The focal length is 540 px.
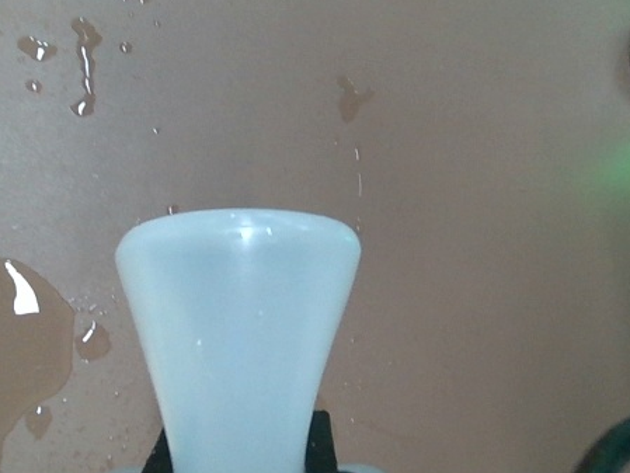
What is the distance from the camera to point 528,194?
0.477 meters

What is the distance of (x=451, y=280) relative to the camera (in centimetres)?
42.5

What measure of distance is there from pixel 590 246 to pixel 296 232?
0.427m

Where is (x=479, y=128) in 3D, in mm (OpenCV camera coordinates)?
(140, -93, 475)

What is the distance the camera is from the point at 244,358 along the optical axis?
0.426ft

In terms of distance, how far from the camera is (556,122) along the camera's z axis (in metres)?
0.512

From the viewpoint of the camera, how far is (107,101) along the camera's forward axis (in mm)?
357

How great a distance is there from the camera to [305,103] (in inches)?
16.29

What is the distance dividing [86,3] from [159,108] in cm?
9.0

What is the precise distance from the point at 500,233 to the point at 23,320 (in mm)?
358

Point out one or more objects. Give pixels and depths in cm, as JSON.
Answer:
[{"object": "sauce bottle", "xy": [239, 351], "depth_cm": 13.0}]

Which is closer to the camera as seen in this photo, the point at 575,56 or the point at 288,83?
the point at 288,83

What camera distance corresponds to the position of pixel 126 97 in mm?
363

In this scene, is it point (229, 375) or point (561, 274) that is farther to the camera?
point (561, 274)

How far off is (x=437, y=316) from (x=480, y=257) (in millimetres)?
66

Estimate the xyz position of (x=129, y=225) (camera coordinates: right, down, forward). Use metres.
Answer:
(-0.119, -0.007, 0.343)

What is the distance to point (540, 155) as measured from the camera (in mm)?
494

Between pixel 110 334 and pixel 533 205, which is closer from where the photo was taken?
pixel 110 334
